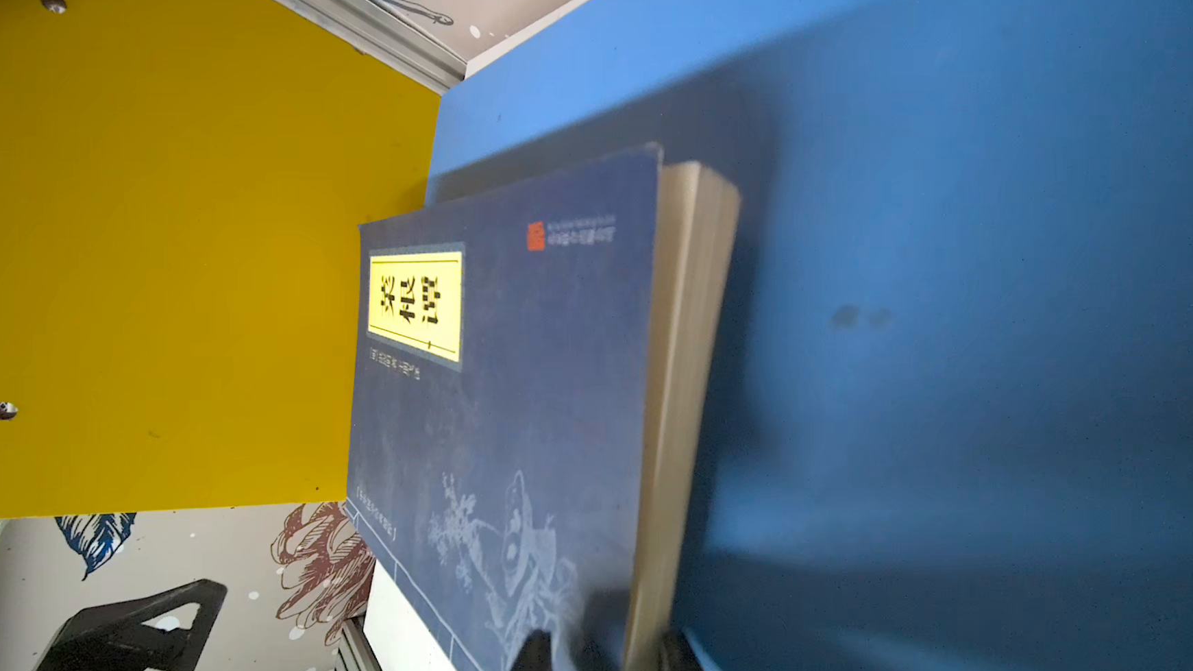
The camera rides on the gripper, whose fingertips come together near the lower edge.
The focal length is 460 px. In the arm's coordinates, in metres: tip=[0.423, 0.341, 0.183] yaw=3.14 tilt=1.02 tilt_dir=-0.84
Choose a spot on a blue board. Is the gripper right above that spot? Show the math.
Blue board: pixel (946, 340)
Spot straight below the gripper: (599, 651)
Error right in the picture ~ 0.062 m
Error up in the picture ~ 0.052 m
Picture right, in the arm's axes = (cos(yaw), sin(yaw)) = (cos(3.14), sin(3.14)) = (-1.000, 0.002)
Picture up, in the arm's axes = (-sin(yaw), cos(yaw)) = (-0.002, -1.000)
Move = error right * picture right + error up * picture up = 0.062 * (-1.000, 0.002) + 0.052 * (-0.002, -1.000) = (-0.062, -0.052) m
New position = tip + move = (0.423, 0.341) + (-0.062, -0.052) = (0.361, 0.289) m
Distance to move = sqrt((-0.062)**2 + (-0.052)**2) = 0.081 m
Lined up (within 0.02 m)? 0.081 >= 0.02, so no
